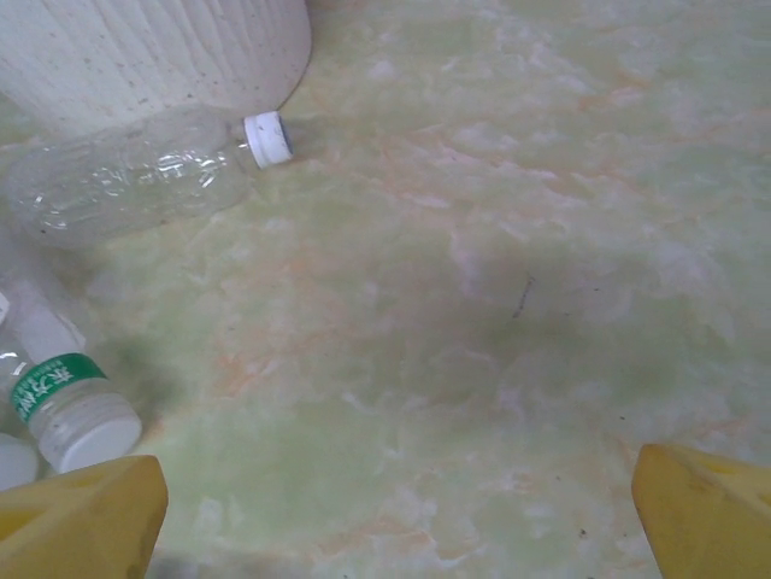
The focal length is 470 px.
- I need the gripper to get closer to the white-capped bottle at pixel [188, 162]. In the image, should it go down or up?
- Up.
- Should a helper move the off-white round plastic bin at pixel [89, 65] left or right, as seen here, to put it in line with the gripper?
- Right.
- Answer left or right: which side of the white-capped bottle at pixel [188, 162] is the hand on in the photo?
- Right.
